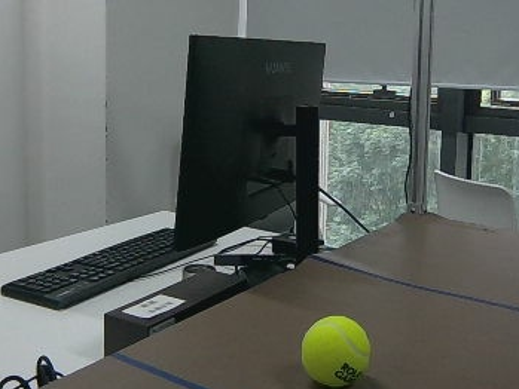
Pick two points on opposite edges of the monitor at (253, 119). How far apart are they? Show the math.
Actual size ≈ 31.8 cm
Opposite edges: (247, 224), (258, 39)
Size in the image = √((258 − 247)² + (224 − 39)²) = 185 px
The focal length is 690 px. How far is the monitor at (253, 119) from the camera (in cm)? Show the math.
Depth = focal length × actual size / size in the image = 690 × 31.8 / 185 = 118.6 cm
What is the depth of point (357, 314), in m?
0.872
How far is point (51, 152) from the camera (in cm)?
250.2
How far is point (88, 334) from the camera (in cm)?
102.7
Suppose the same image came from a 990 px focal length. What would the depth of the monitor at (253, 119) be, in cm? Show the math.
Depth = focal length × actual size / size in the image = 990 × 31.8 / 185 = 170.2 cm
